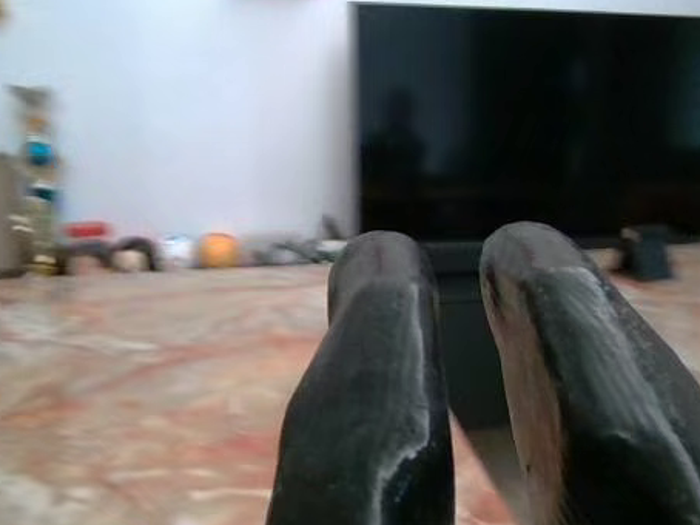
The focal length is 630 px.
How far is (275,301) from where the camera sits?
79.9cm

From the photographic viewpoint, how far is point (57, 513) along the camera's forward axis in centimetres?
35.8

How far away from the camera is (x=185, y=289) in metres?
0.88

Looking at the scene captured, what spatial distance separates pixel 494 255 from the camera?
0.297 feet

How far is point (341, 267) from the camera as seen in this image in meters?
0.10

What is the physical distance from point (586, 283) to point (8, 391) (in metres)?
0.56

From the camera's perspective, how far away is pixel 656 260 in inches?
34.08

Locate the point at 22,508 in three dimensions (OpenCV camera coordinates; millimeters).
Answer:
(-187, 141, 364)

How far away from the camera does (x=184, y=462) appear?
1.326 ft

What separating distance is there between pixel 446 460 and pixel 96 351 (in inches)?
24.07

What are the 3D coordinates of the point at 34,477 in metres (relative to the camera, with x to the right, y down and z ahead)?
(-0.197, 0.135, 0.396)

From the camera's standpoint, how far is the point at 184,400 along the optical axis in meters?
0.49

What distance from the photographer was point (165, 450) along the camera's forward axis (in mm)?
421

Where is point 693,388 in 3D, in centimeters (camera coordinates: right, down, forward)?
(3.9, 1.4, 6.8)
